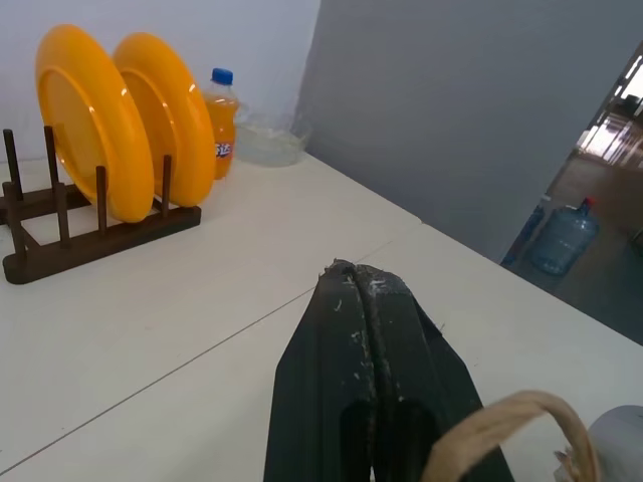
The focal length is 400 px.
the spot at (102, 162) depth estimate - 351 millimetres
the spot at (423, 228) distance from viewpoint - 639 millimetres
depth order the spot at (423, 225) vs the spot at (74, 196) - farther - the spot at (423, 225)
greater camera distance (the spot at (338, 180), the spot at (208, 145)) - the spot at (338, 180)
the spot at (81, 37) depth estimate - 316 millimetres
